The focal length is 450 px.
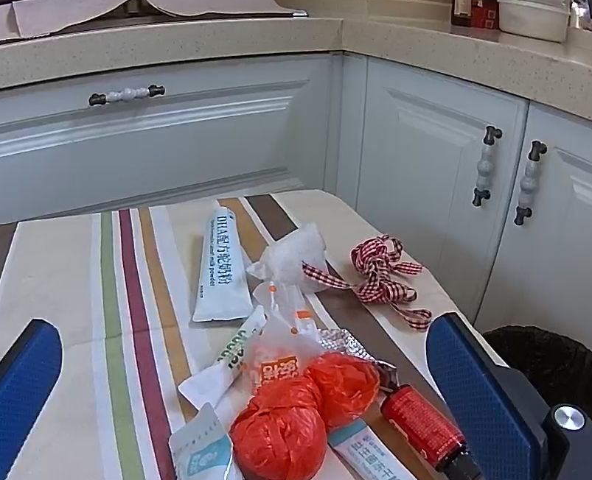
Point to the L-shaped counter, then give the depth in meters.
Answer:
(119, 42), 0.580 meters

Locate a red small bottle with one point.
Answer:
(428, 428)

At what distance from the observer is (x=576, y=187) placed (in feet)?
1.66

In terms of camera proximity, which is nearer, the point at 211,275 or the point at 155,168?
the point at 211,275

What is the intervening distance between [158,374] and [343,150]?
716 millimetres

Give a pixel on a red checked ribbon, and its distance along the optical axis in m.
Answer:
(384, 274), 0.356 m

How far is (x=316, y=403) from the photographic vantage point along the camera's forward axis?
0.22 metres

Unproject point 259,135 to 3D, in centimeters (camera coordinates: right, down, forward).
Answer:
(-6.4, -19.0, 80.8)

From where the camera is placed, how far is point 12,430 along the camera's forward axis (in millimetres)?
79

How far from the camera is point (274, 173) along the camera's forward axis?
0.86 m

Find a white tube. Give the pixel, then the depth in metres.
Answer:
[222, 263], 0.358 metres

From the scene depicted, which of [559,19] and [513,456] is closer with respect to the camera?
[513,456]

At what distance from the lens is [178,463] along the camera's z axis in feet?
0.69

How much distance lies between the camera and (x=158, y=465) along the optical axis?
0.708ft

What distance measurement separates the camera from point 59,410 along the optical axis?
0.24 m

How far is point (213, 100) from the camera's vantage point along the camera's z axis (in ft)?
2.39

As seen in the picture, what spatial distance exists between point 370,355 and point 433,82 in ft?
1.68

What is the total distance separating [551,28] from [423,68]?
18.16 inches

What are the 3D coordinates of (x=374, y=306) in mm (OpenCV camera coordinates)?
(61, 52, 345)

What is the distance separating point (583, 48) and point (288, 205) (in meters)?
0.87

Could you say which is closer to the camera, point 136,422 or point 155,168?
point 136,422
